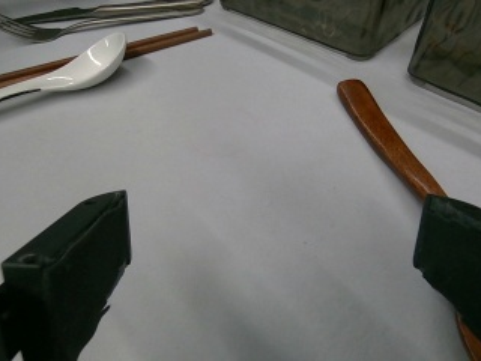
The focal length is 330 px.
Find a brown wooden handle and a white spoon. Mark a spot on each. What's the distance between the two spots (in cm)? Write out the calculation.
Brown wooden handle: at (356, 100), depth ~ 17.9 cm
White spoon: at (96, 63), depth ~ 22.6 cm
Offset across the image ~ 16.8 cm
Depth offset = 22.6 - 17.9 = 4.7 cm
Distance = sqrt(offset across the image**2 + depth offset**2) = sqrt(16.8**2 + 4.7**2) = 17.4 cm
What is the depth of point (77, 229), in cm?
6.6
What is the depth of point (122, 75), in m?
0.24
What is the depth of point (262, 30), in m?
0.25
